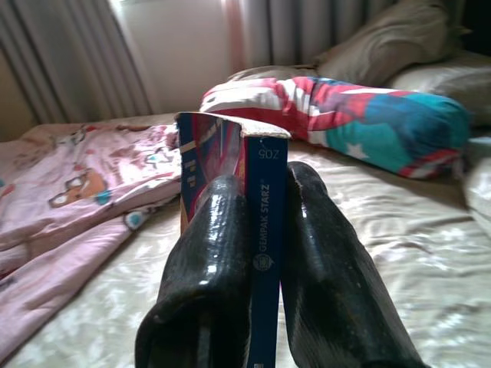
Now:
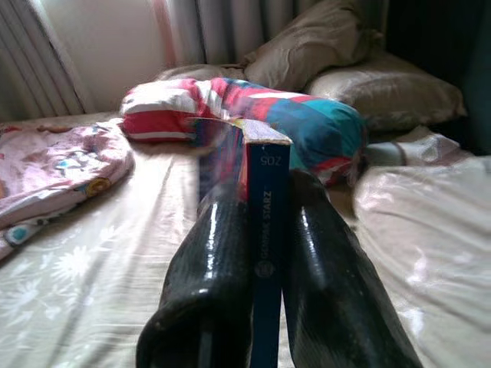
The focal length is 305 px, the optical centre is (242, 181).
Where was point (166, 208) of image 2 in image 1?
hidden
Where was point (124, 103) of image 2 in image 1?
[205, 101]
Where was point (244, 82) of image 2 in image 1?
[330, 80]
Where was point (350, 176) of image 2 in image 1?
[455, 168]
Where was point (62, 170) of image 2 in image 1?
[154, 164]
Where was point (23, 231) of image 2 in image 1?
[138, 217]
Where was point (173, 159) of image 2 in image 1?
hidden
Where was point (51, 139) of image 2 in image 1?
[131, 137]
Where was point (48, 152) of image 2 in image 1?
[136, 148]
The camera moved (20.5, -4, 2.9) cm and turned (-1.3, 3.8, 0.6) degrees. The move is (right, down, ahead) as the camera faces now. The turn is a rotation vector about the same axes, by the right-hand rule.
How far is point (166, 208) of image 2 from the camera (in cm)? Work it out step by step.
Same point in image 1: hidden, so can't triangulate
Depth by eye ≈ 77.8 cm
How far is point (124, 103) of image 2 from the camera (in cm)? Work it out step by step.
Same point in image 1: (205, 101)
Lens distortion: small
Without the rotation = (205, 101) rotated by (1.3, -3.8, -0.6) degrees = (183, 93)
Shift in x = 183 - 124 = 59 px
Pixels from centre = 183 - 242 = -59 px
Depth = (focal length * move right - pixels from centre * move ahead) / shift = (305 * 20.5 - (-59) * 2.9) / 59 = (6252.5 - (-171.1)) / 59 = 6423.6 / 59 = 108.9 cm
